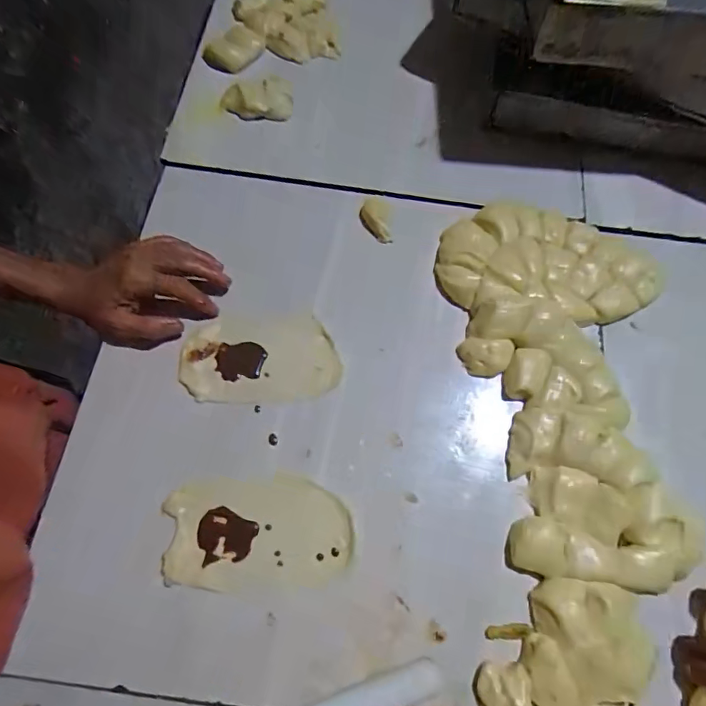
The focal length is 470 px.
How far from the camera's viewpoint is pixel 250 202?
22.11 inches

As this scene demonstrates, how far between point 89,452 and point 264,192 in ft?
1.082

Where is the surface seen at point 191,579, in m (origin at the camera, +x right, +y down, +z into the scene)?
(-0.133, 0.186, 0.386)

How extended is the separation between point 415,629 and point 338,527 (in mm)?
100

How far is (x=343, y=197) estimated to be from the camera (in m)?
0.535

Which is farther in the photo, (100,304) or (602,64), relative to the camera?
(602,64)

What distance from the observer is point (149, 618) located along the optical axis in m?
0.390

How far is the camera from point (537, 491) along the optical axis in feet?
1.392

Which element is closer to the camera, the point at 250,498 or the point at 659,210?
the point at 250,498

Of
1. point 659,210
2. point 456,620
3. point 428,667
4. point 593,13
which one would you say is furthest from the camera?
point 659,210

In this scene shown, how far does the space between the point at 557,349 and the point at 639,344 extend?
0.531 feet

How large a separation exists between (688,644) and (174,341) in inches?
20.11

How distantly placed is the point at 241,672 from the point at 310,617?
0.065 m

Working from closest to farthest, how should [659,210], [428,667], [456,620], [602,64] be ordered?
[428,667] < [456,620] < [602,64] < [659,210]

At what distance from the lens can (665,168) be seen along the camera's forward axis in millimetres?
613

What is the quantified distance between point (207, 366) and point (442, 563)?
0.283m

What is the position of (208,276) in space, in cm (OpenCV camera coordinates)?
(-14.4, -7.7, 46.9)

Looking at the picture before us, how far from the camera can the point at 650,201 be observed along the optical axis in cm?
58.7

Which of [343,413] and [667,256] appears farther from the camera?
[667,256]

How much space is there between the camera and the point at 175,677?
0.370 metres

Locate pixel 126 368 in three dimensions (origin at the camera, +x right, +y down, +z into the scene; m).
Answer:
(-0.210, 0.014, 0.436)

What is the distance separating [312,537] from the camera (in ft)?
1.333

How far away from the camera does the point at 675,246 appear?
533 millimetres
